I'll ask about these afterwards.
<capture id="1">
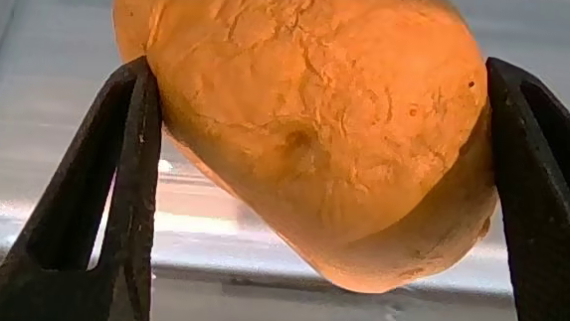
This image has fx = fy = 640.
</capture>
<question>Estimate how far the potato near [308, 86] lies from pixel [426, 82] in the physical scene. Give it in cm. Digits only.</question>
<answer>1.9</answer>
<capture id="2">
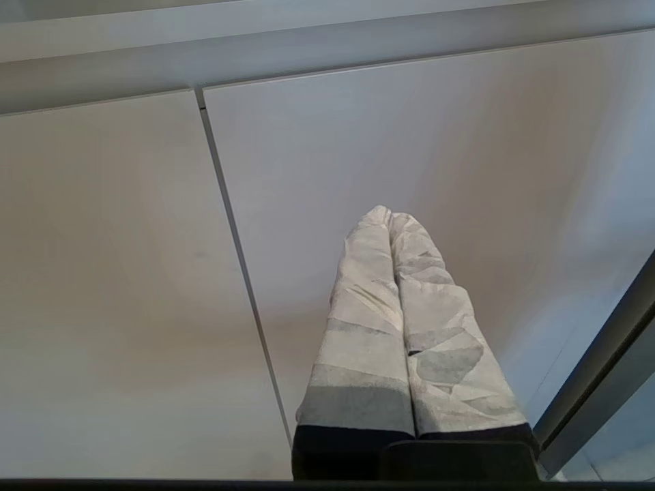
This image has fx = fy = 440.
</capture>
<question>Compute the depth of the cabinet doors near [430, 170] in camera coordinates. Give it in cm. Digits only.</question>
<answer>38.2</answer>
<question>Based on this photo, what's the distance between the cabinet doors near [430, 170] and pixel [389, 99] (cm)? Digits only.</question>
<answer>8.1</answer>
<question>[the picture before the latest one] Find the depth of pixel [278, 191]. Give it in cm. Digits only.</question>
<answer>10.7</answer>
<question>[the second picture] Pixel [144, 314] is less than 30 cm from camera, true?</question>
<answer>no</answer>
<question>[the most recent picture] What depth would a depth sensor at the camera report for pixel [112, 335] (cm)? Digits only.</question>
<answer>44.5</answer>
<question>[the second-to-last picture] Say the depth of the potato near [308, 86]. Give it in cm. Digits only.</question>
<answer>10.2</answer>
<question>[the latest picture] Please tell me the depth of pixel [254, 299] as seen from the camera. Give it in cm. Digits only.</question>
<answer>45.0</answer>
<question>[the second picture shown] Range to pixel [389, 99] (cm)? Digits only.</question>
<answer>32.9</answer>
